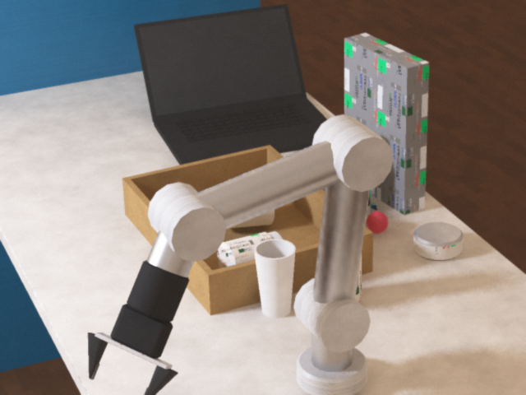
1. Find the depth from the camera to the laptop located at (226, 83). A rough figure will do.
2.9 metres
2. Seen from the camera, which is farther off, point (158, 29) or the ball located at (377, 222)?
Point (158, 29)
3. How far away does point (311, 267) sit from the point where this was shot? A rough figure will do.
2.2 metres
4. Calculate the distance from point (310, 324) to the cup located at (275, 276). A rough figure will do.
0.2 metres
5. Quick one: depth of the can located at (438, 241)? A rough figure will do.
2.3 metres
